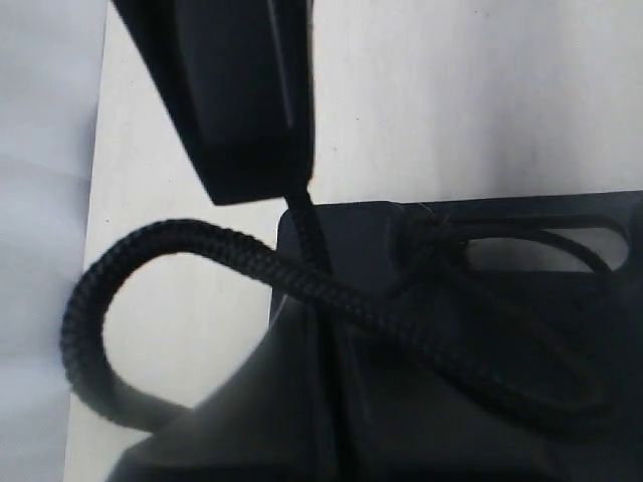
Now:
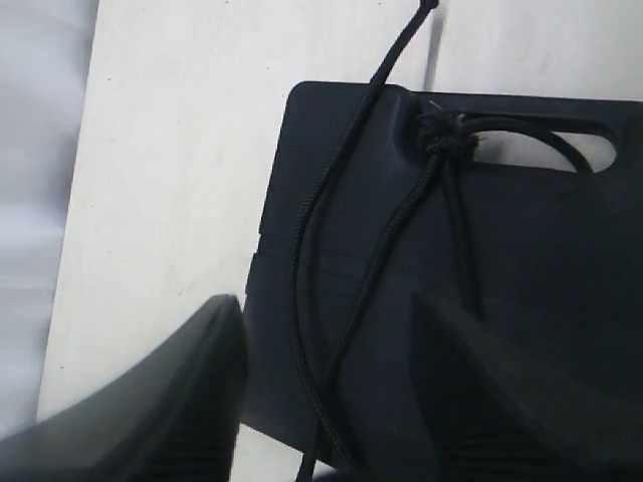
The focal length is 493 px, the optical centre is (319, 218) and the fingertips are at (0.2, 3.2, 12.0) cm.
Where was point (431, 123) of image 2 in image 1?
[422, 234]
